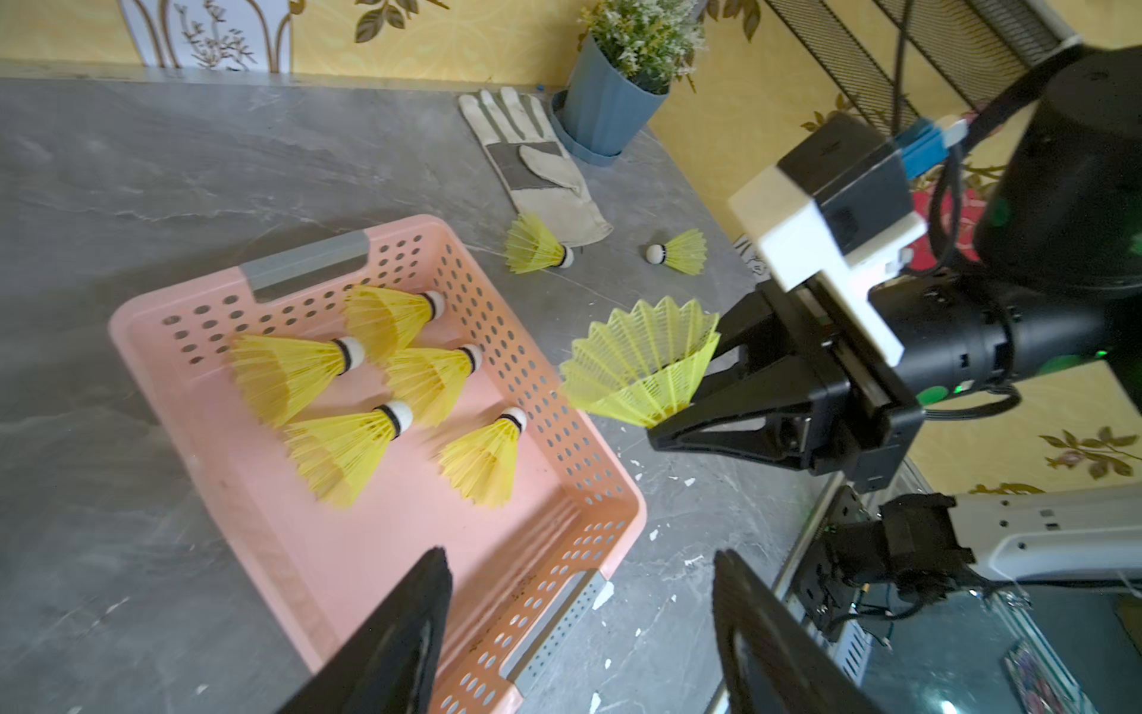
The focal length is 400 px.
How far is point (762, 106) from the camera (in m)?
0.68
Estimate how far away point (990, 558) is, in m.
0.35
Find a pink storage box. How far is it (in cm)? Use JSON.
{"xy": [533, 556], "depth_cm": 33.7}
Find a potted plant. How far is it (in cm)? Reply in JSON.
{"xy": [644, 35], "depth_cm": 50.0}
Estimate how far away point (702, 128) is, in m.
0.77
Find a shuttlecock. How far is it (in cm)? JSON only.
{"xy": [632, 370], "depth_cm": 18.3}
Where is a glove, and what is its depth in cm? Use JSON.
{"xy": [541, 177], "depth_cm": 54.6}
